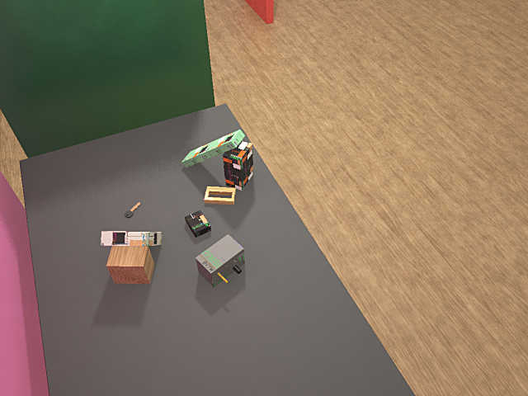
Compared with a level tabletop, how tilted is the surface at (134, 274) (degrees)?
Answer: 90 degrees
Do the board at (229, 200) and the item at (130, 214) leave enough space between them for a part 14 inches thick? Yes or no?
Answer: No
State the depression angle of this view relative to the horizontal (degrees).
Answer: 49 degrees
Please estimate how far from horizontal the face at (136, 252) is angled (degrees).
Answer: 0 degrees
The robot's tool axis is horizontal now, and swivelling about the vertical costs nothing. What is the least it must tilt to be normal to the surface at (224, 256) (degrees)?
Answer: 89 degrees
